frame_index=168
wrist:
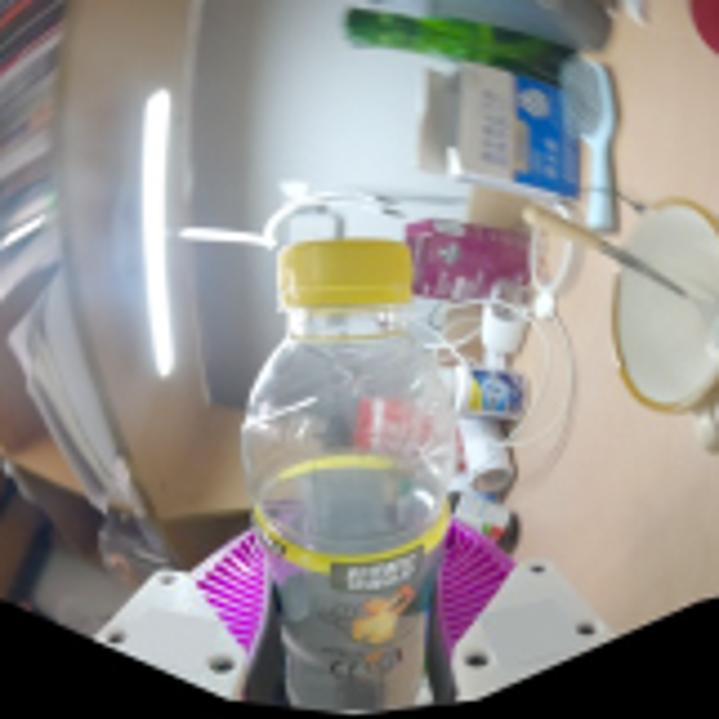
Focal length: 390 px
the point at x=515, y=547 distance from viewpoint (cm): 38
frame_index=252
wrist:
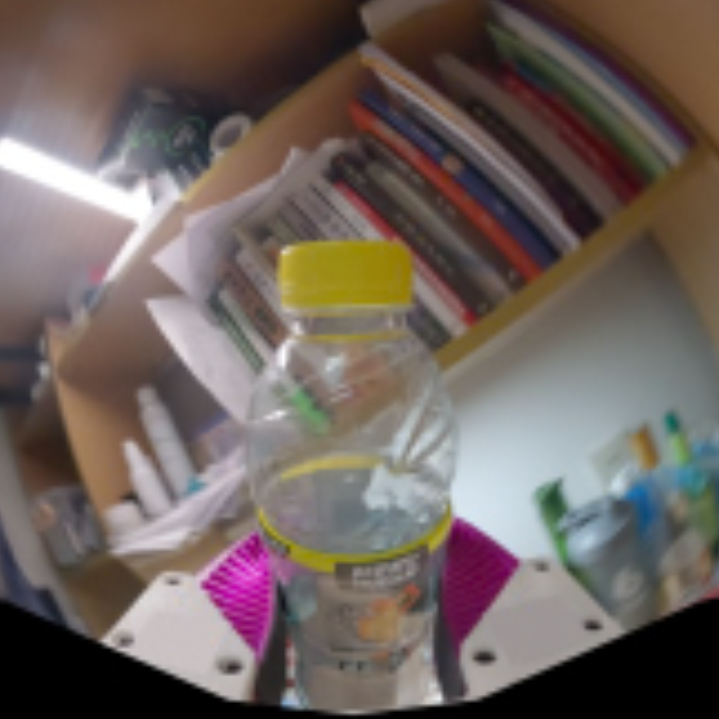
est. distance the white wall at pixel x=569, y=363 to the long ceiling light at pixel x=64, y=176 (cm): 90
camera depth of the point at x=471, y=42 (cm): 39
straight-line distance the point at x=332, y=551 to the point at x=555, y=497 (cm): 49
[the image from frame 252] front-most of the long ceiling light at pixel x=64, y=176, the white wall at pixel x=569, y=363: long ceiling light
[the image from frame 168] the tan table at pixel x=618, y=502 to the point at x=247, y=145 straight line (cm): 67
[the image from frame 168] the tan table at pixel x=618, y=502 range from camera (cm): 22
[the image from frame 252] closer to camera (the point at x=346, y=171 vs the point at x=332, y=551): point at x=332, y=551
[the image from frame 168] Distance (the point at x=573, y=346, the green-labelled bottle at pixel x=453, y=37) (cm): 34
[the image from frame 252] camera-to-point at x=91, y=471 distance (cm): 55
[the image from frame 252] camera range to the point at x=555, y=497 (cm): 46
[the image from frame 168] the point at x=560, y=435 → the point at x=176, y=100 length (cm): 58
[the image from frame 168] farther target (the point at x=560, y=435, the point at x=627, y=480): point at x=560, y=435
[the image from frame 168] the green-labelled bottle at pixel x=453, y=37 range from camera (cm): 29
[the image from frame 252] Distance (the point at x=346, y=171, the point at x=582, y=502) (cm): 69
